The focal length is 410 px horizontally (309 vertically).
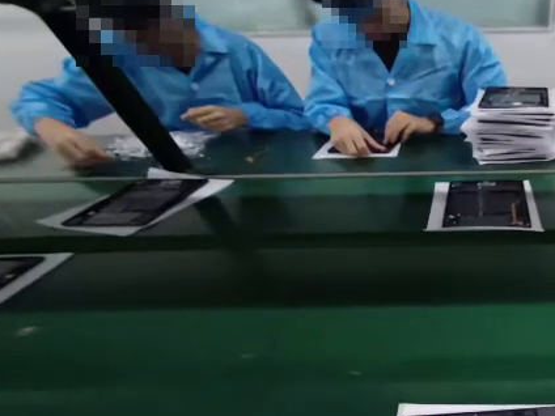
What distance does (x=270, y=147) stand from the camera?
139.7cm

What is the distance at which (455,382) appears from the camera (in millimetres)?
373

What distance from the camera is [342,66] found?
1.27 metres

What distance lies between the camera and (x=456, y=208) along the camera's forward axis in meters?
0.73

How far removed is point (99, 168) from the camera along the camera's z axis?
56.15 inches

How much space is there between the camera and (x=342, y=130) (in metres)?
1.10

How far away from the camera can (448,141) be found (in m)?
1.14

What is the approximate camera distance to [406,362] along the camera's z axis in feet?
1.40
